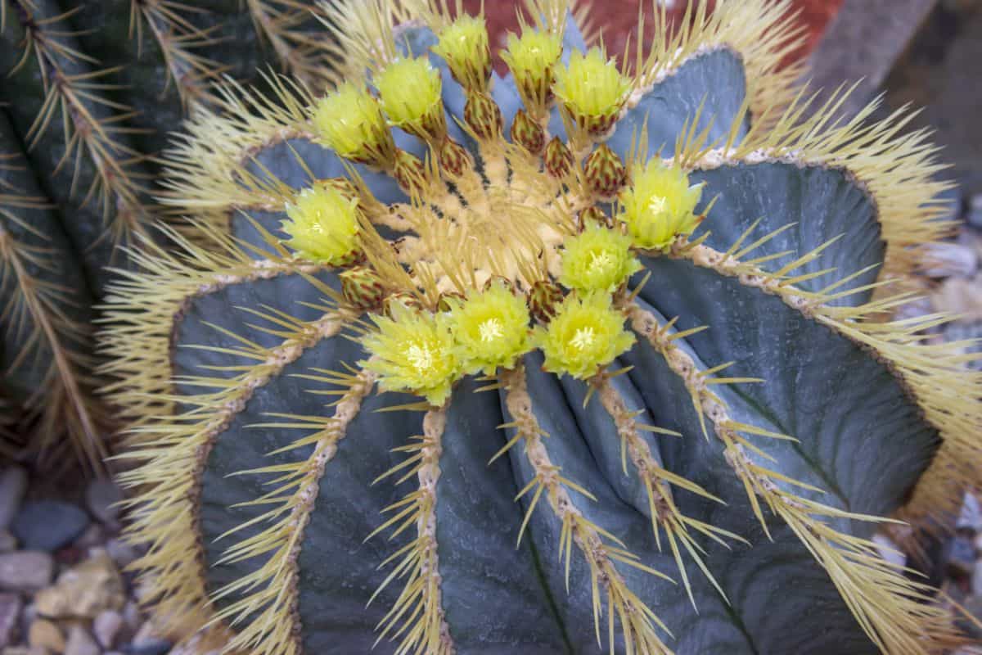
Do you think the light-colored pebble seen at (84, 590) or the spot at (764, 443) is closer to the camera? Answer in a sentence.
Of the light-colored pebble seen at (84, 590) and the spot at (764, 443), the camera is closer to the spot at (764, 443).

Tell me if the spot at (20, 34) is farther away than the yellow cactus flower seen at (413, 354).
yes

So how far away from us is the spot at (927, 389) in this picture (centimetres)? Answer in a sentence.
The spot at (927, 389) lies at roughly 59.2 centimetres from the camera.

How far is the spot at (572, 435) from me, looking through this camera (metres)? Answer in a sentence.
Relative to the camera, the spot at (572, 435) sits at a depth of 0.562 metres.

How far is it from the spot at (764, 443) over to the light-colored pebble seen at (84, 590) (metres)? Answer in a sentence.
The spot at (764, 443) and the light-colored pebble seen at (84, 590) are 0.467 metres apart.

